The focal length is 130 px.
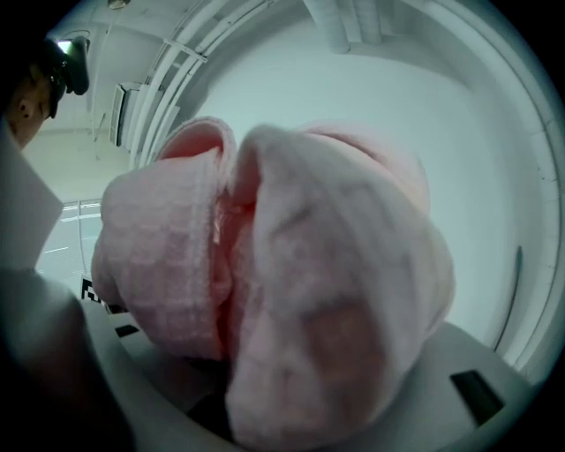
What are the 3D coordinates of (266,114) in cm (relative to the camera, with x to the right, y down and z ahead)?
(-9.6, -62.6, 62.7)

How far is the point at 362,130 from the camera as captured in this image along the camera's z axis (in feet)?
1.386

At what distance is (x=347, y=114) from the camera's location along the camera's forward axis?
43.9 centimetres

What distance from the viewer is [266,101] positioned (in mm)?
612

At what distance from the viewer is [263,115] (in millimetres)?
636

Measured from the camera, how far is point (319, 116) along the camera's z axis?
1.637ft

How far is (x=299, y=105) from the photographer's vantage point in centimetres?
53.0

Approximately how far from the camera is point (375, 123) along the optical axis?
0.393 m

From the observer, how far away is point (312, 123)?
1.685 feet

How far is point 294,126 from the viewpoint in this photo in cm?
56.2
